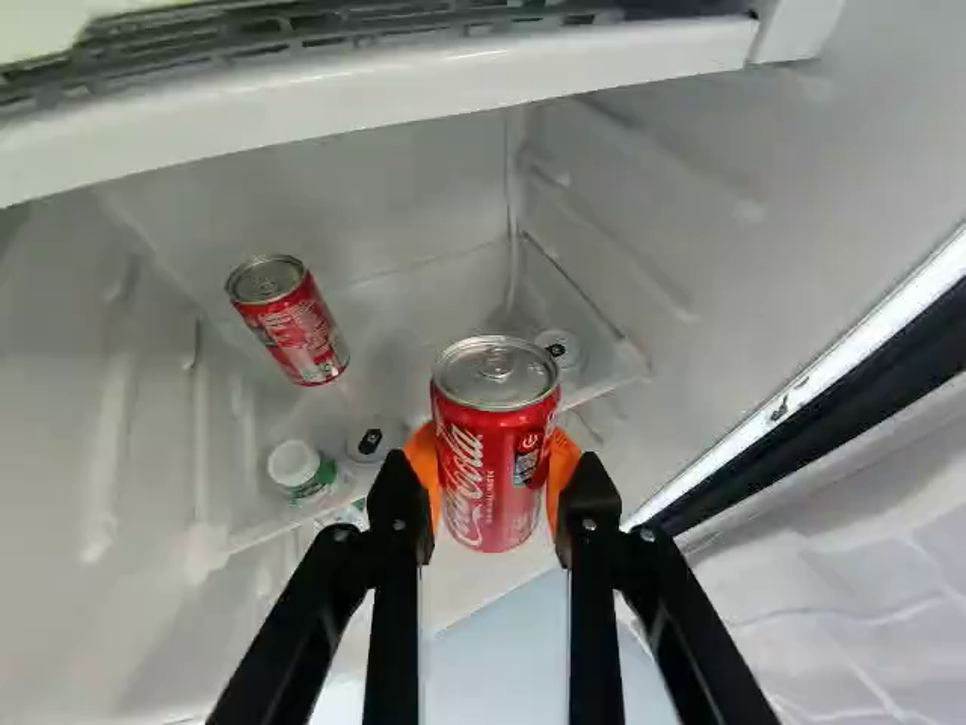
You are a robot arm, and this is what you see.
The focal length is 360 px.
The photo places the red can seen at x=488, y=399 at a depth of 12.6 cm.
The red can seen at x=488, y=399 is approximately 4.5 cm in width.
